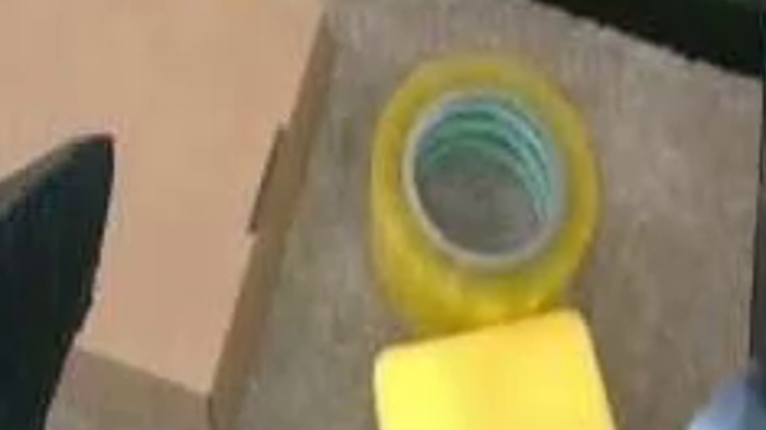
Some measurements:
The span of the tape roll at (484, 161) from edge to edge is 11.9 centimetres.
